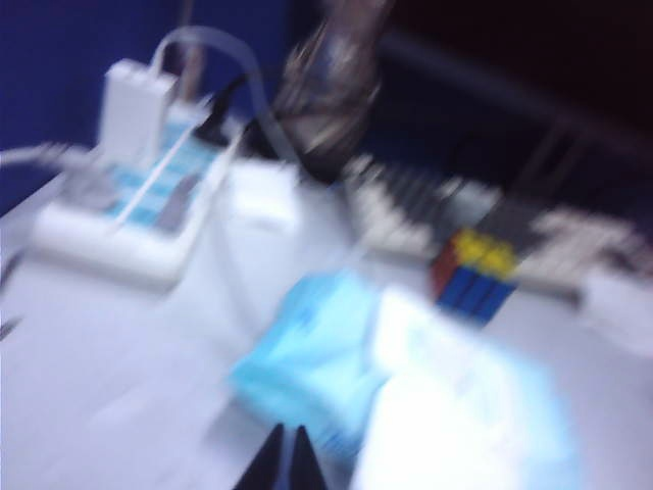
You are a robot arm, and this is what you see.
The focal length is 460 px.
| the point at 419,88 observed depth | 64.0 centimetres |
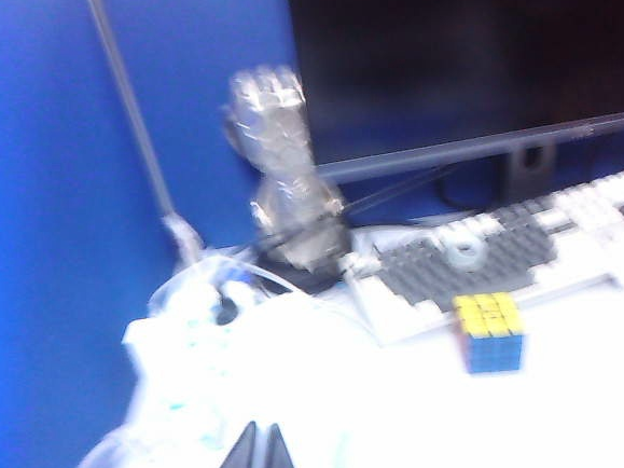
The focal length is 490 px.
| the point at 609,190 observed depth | 65.1 centimetres |
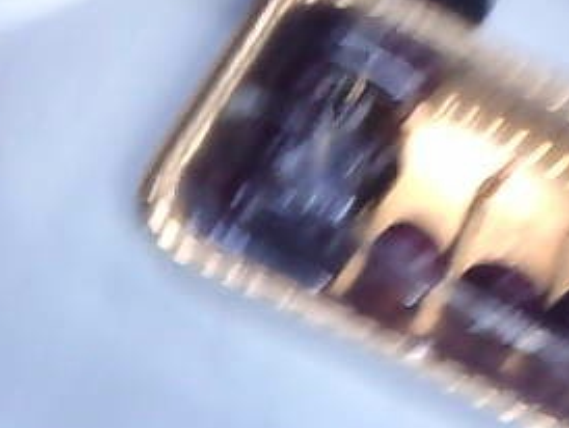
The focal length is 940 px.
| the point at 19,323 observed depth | 28.7 centimetres |
